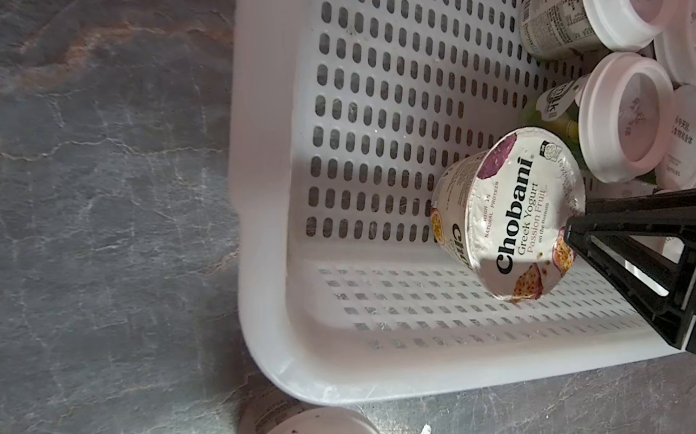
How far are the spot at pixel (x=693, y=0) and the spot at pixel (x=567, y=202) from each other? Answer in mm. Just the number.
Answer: 150
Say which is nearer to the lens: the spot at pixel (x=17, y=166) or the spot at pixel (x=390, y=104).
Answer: spot at pixel (x=17, y=166)
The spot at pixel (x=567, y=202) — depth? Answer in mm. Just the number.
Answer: 235
